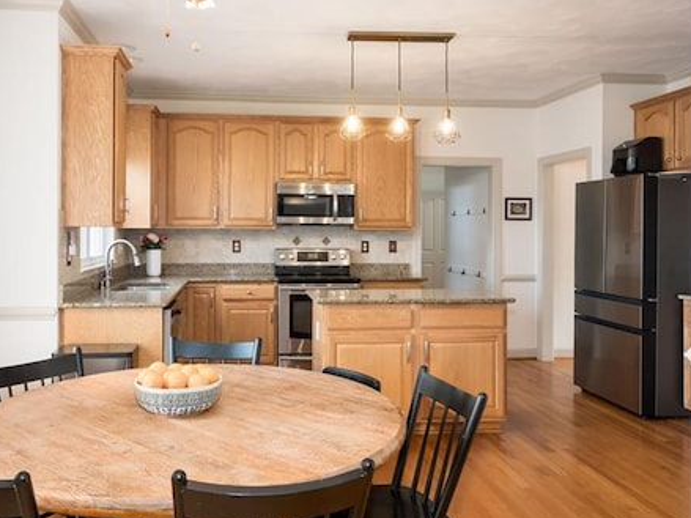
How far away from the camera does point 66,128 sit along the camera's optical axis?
3384 mm

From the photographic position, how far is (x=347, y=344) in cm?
370

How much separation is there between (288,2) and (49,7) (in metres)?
1.32

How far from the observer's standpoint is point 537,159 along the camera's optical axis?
6257mm

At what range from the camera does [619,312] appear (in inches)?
178

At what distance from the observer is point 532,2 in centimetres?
351

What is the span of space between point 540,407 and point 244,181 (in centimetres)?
316

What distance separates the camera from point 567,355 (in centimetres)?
633

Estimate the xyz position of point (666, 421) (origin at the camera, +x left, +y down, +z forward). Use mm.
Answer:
(-2180, 1107, 4327)

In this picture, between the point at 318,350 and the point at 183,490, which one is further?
the point at 318,350

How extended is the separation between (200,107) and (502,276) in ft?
11.2

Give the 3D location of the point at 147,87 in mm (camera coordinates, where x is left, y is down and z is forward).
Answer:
(1809, -1563, 5377)

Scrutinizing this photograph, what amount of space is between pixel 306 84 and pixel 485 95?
69.1 inches

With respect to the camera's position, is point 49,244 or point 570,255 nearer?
point 49,244

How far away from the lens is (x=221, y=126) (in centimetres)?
556

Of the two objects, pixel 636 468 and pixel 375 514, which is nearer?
pixel 375 514

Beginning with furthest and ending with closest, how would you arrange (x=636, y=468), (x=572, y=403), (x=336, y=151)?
(x=336, y=151) → (x=572, y=403) → (x=636, y=468)

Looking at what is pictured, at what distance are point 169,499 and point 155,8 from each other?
3.07 metres

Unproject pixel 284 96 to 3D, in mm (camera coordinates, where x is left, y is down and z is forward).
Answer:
(598, -1561, 5789)

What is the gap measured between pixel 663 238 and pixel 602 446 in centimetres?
150

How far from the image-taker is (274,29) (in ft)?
12.7

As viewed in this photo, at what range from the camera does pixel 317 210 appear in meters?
5.67

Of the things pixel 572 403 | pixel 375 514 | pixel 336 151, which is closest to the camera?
pixel 375 514
